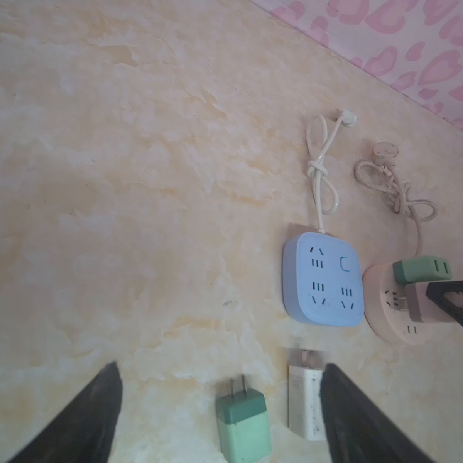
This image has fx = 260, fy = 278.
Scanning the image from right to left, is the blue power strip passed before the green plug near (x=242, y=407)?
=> yes
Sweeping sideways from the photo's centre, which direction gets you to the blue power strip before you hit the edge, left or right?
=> right
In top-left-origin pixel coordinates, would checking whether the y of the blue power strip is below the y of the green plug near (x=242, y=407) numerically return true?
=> yes
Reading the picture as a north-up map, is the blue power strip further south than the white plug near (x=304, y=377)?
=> no
